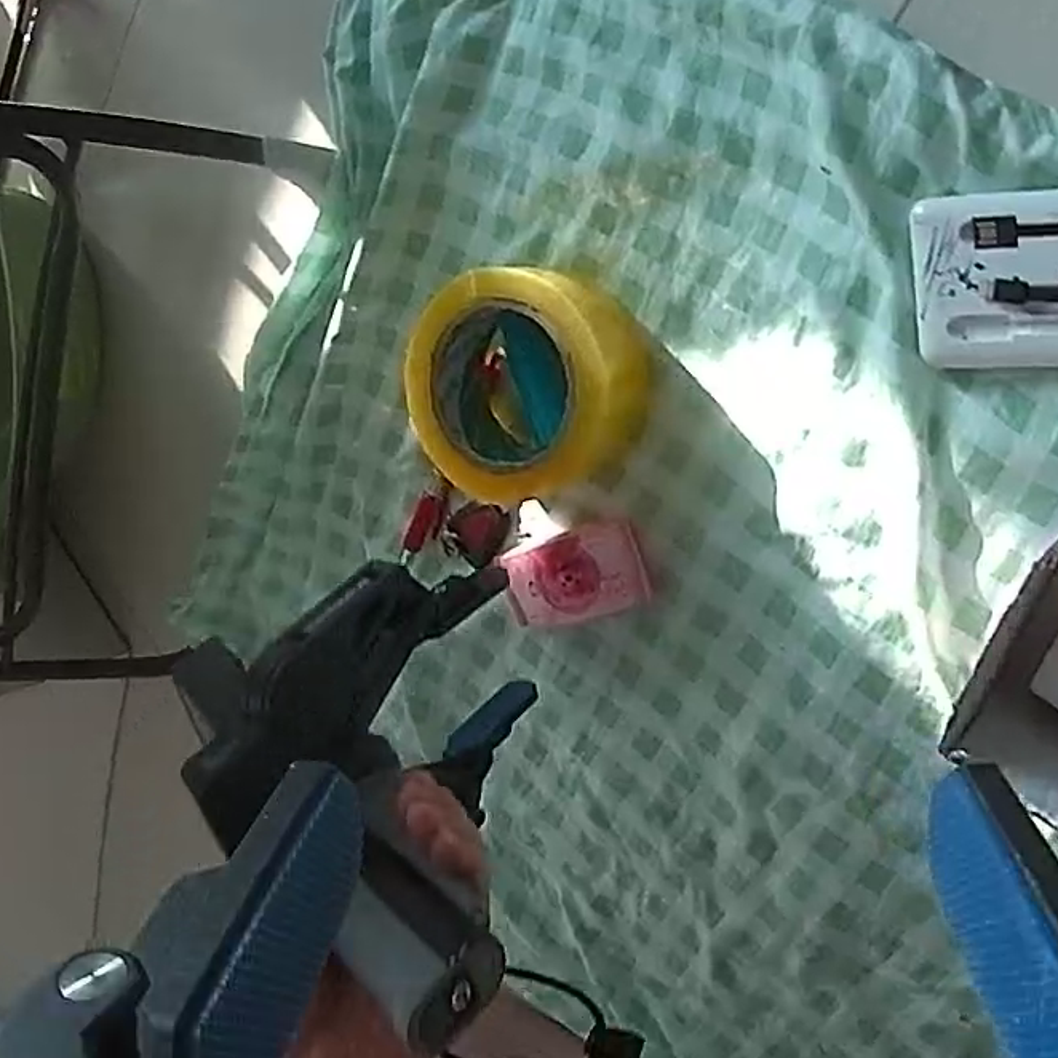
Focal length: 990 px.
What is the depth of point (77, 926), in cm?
99.1
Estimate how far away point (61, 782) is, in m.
0.847
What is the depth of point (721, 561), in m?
0.453
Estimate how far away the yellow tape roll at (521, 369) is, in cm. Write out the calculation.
Real span ≈ 12.1 cm
Edges: (409, 415), (643, 337)
Apparent span = √((643 − 409)² + (415 − 337)²) = 247 px
Distance = focal length × real span ÷ apparent span = 990 × 12.1 ÷ 247 = 48.5 cm
